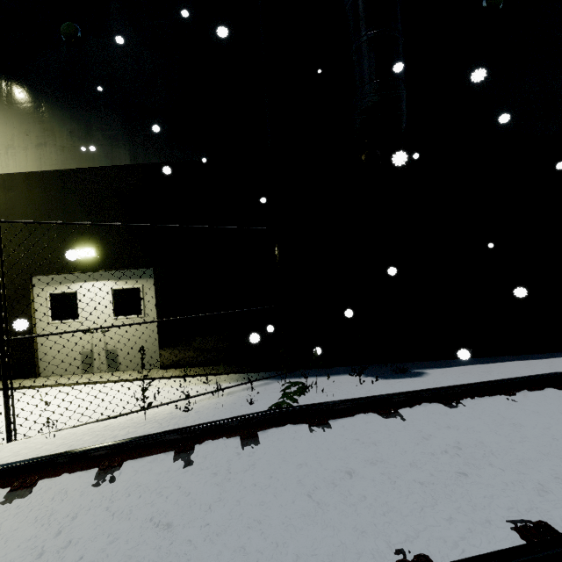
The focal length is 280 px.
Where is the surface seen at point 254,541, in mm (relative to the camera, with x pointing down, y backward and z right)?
(1789, -1931, -184)

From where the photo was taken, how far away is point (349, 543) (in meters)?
1.85

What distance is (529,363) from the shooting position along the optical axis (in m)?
5.39

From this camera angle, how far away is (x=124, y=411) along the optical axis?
4762 mm

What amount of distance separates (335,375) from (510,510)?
3812 mm

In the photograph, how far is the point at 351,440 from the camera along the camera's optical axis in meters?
3.02

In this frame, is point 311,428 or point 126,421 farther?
point 126,421

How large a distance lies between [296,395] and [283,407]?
0.59 metres

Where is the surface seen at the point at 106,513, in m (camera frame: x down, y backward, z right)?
(1.88, -2.28, -1.41)

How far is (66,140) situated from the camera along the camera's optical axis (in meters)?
6.78

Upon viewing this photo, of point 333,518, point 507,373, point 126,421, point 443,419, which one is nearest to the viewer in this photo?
point 333,518

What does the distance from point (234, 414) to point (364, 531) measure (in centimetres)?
222

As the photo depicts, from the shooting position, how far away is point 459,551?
1.74 meters

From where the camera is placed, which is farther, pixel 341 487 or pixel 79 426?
pixel 79 426

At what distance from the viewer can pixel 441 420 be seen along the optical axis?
331cm

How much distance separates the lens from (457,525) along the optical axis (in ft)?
6.34

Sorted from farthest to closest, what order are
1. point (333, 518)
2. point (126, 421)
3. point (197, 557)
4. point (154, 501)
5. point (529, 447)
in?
point (126, 421) > point (529, 447) > point (154, 501) > point (333, 518) > point (197, 557)

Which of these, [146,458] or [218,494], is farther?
[146,458]

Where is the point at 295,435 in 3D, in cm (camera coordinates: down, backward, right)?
(175, -319, 16)

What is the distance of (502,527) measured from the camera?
6.24 feet

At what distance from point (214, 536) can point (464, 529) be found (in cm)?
172

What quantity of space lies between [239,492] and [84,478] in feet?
5.15

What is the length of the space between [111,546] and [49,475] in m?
1.33
